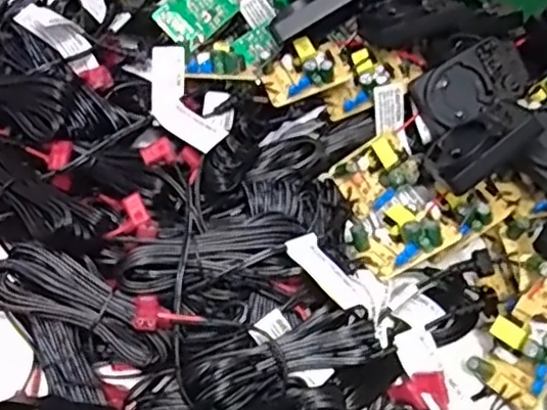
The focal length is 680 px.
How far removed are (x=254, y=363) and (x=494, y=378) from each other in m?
0.128

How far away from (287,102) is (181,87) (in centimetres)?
6.5

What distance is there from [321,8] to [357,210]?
0.394 ft

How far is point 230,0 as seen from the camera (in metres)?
0.451

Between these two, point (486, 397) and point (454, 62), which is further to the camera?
point (454, 62)

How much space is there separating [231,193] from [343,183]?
0.065 metres

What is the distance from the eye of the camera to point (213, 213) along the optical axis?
0.376 m

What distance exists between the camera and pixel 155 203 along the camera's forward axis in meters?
0.372

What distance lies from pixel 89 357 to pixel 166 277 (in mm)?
55

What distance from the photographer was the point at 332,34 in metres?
0.440

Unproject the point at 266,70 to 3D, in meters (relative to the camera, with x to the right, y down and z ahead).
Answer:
(-0.005, -0.084, 0.424)

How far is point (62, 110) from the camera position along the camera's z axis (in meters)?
0.367

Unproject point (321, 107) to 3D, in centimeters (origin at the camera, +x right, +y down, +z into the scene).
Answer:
(3.0, -6.0, 42.3)

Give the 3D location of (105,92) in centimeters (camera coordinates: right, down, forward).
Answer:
(-9.9, -6.6, 39.7)

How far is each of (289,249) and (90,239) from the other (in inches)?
3.86

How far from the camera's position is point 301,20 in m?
0.403

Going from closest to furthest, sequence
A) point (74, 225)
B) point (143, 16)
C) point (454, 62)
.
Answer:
point (74, 225), point (454, 62), point (143, 16)

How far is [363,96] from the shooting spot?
41.7 cm

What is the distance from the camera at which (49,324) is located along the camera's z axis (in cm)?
33.0

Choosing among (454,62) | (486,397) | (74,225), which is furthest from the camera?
(454,62)

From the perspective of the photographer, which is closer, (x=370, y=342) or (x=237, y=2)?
(x=370, y=342)

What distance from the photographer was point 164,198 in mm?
376

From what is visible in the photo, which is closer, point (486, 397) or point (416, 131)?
point (486, 397)
